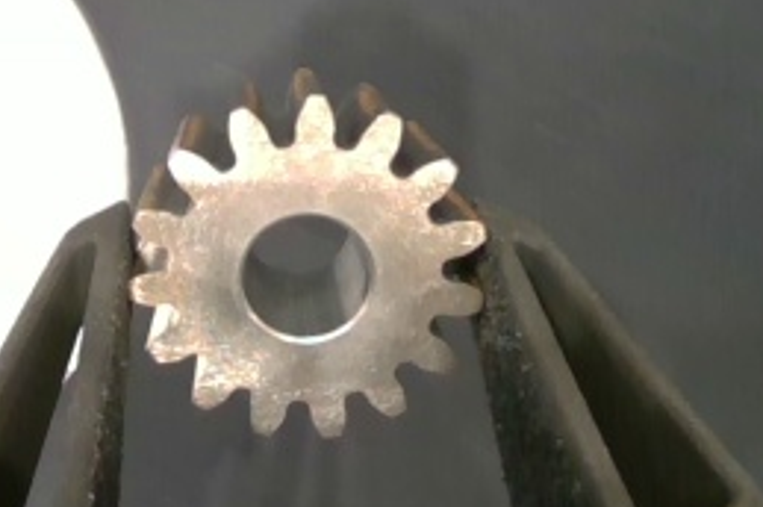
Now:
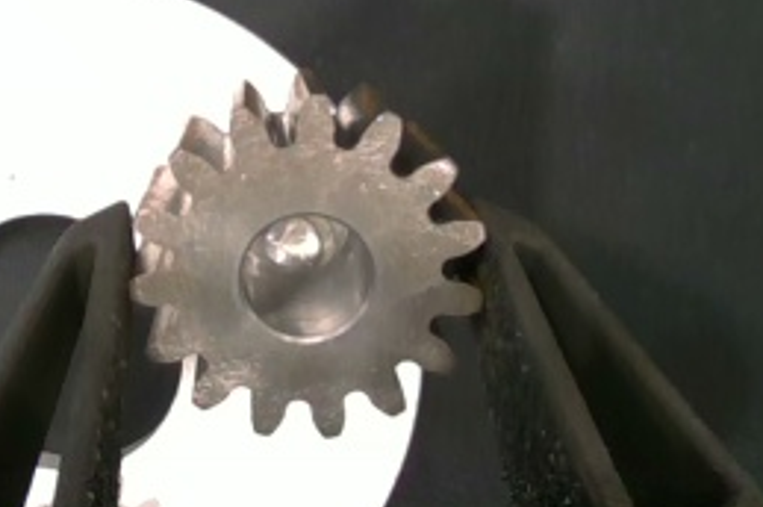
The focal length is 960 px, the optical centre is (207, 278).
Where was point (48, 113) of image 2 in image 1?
out of view
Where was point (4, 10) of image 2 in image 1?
out of view
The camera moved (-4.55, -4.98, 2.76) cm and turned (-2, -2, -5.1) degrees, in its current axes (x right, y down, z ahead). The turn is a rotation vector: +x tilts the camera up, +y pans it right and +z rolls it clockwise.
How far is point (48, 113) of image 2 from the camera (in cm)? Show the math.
Match in image 1: out of view, so can't triangulate
Depth by eye ≈ 17.6 cm
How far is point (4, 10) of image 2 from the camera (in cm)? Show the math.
Match in image 1: out of view, so can't triangulate
Depth by eye ≈ 17.6 cm
